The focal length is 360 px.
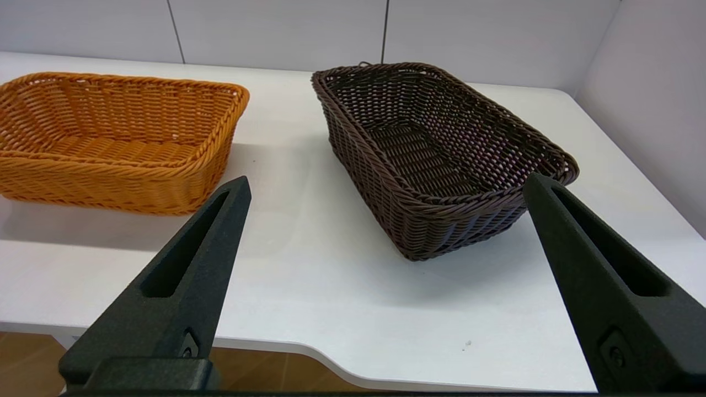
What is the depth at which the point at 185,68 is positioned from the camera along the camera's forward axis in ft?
2.24

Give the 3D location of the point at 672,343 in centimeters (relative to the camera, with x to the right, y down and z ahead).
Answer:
(5.6, 2.5, 6.3)

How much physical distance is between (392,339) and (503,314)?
0.10 metres

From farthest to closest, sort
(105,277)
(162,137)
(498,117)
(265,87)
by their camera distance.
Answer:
1. (265,87)
2. (162,137)
3. (498,117)
4. (105,277)

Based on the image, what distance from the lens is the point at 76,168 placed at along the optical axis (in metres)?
0.31

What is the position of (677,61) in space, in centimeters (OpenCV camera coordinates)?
(43.2, -18.6, 47.3)

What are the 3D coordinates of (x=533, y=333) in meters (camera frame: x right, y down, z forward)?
(0.140, 0.104, 0.276)

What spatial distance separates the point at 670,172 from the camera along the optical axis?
1.538 ft

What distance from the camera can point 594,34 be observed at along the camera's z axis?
2.033 feet

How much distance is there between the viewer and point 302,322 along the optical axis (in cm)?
27.8

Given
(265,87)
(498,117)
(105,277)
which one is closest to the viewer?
(105,277)

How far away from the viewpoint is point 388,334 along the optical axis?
0.27 metres

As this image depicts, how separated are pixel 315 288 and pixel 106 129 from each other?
1.225 ft

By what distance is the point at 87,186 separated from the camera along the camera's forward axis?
338 millimetres

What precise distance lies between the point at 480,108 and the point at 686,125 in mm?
281

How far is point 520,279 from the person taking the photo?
12.54 inches

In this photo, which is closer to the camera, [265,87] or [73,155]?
[73,155]

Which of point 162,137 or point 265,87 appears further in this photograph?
point 265,87

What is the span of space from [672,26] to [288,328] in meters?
0.63

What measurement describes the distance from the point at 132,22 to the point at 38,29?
0.597ft

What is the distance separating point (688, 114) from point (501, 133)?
27.5cm

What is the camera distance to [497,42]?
0.64 meters

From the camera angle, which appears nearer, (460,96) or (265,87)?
(460,96)
